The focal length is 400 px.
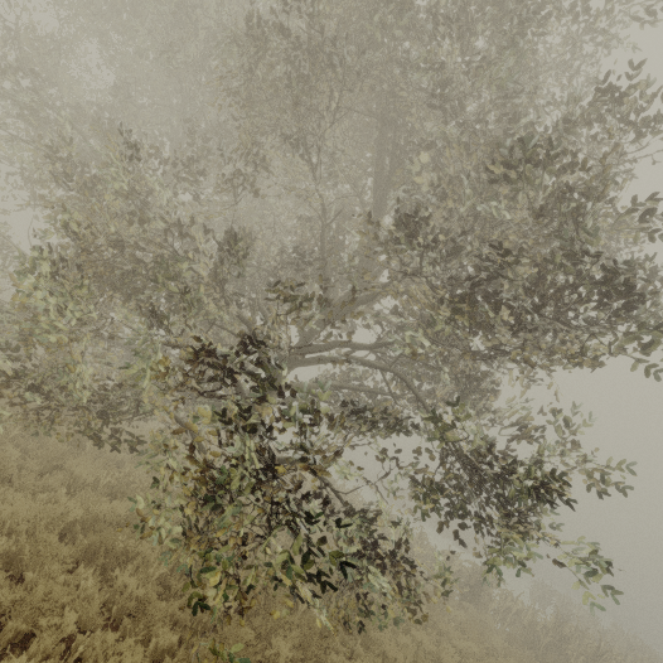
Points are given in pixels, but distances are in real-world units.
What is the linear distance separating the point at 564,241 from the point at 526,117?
3.15 metres

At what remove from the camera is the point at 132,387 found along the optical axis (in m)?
6.47

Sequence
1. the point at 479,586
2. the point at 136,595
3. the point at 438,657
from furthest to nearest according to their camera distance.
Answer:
the point at 479,586 → the point at 438,657 → the point at 136,595

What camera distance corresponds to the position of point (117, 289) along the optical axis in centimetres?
721

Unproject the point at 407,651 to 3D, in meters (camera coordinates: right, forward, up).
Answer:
(1.55, 7.97, -6.59)

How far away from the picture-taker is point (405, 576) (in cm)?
625

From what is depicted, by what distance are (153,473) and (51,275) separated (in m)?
6.90

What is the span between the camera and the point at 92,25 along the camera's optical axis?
13.6m

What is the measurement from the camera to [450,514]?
6.40 metres

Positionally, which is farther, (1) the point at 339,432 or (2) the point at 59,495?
(2) the point at 59,495

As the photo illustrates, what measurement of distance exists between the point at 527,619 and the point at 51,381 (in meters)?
17.8

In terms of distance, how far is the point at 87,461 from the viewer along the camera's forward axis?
822 cm

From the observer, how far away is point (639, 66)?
184 inches

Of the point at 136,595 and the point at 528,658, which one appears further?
the point at 528,658

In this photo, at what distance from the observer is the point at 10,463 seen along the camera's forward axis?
22.2ft

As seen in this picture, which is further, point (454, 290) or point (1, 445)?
point (1, 445)

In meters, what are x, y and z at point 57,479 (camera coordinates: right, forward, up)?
(-5.24, 7.18, -2.84)

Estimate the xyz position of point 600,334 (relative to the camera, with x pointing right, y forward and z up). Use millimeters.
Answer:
(2903, 4596, -60)

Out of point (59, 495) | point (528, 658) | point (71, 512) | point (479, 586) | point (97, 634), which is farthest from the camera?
point (479, 586)

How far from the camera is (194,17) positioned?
9.27 meters

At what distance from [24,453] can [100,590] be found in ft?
13.9
